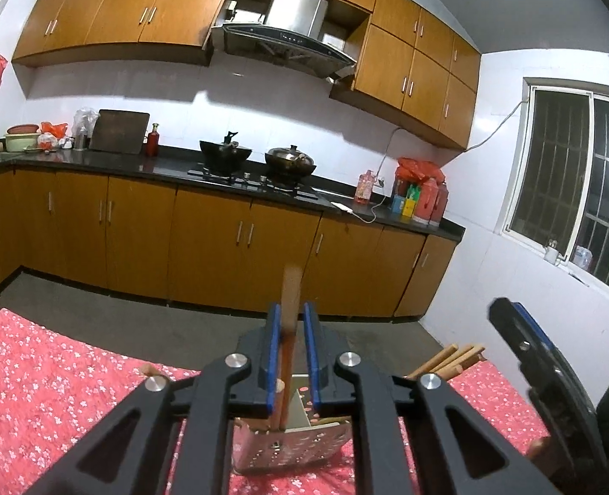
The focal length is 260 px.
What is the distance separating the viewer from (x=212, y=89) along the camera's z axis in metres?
1.446

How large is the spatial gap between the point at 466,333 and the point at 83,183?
254.8 centimetres

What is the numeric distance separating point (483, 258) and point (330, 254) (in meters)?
1.126

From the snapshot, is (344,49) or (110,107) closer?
(110,107)

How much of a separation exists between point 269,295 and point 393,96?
1.480 meters

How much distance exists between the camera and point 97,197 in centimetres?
100.5

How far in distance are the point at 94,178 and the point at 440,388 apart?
146.0cm

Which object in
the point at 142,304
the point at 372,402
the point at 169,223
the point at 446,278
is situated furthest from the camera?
the point at 446,278

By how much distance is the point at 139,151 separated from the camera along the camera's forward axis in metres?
1.410

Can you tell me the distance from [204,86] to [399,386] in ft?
6.183

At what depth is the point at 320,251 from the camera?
4.833ft

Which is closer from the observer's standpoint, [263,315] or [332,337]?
[332,337]

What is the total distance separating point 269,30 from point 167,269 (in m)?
1.400

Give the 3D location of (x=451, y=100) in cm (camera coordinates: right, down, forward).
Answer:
(113.0, -110.6, 154.2)

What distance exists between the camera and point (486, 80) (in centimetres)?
146.0

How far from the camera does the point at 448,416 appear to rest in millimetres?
56

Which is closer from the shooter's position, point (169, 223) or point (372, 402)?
point (372, 402)

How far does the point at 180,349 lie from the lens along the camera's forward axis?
1.118m

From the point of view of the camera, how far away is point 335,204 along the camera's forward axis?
1480mm

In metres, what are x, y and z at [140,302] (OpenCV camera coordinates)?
(-0.964, 0.326, 1.315)

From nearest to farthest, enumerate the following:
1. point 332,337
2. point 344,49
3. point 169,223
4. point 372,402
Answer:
point 372,402 → point 332,337 → point 169,223 → point 344,49

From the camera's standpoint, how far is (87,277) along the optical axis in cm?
113.8

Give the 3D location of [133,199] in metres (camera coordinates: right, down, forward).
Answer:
(-0.830, -0.236, 1.075)
